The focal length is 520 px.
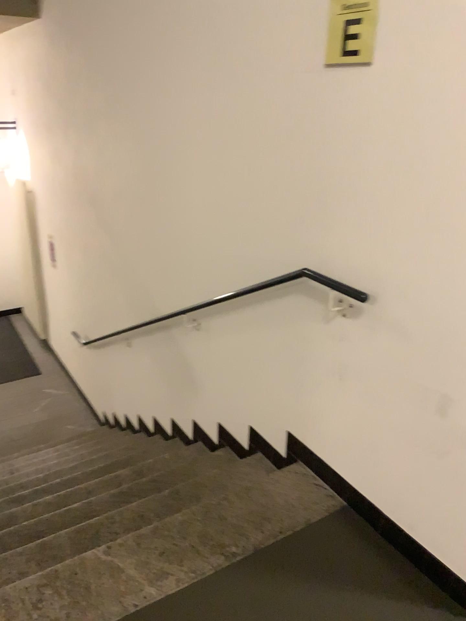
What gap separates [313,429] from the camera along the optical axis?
2172 millimetres

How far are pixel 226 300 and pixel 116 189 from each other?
1.64 metres

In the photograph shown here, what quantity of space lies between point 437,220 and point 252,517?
4.14ft

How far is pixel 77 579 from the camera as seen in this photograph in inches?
66.1

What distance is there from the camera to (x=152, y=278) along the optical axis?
3.39 m

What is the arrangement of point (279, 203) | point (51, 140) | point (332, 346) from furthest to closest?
point (51, 140), point (279, 203), point (332, 346)

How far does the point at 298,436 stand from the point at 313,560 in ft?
1.87

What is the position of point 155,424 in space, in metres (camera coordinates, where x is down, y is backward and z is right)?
(0.87, -3.72, -0.55)

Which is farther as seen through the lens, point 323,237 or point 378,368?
point 323,237

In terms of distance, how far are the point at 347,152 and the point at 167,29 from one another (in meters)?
1.38

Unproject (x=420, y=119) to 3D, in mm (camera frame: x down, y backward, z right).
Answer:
(-525, -1466, 533)

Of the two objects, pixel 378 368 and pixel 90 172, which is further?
pixel 90 172

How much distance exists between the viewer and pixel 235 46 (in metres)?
2.15

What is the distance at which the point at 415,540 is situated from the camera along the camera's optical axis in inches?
69.0

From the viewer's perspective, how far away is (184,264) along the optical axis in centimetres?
295

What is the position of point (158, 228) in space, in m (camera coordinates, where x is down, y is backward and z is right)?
(-0.46, -3.17, -0.46)

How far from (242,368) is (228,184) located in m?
0.90

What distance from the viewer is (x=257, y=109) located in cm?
213

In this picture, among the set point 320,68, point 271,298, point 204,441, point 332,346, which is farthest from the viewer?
point 204,441

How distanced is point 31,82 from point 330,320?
4.00 metres

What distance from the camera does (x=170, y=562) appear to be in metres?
1.75

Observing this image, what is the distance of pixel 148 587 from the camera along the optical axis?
5.43 feet

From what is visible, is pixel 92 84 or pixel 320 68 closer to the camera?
pixel 320 68
